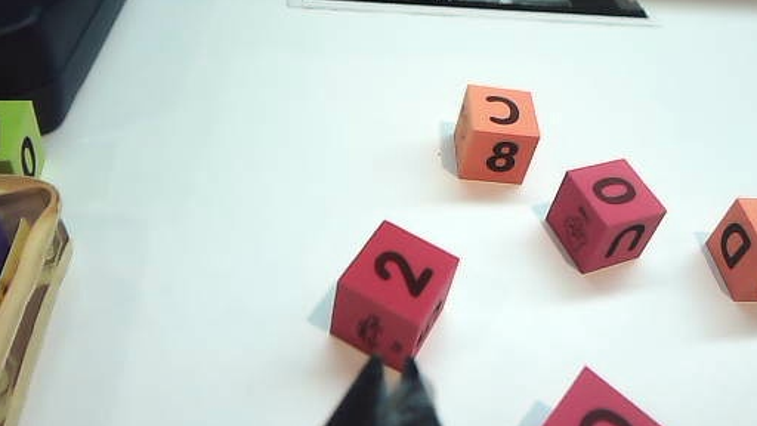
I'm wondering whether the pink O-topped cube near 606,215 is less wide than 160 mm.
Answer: Yep
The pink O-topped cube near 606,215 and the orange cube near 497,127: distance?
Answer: 97 mm
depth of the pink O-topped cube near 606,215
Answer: 428 mm
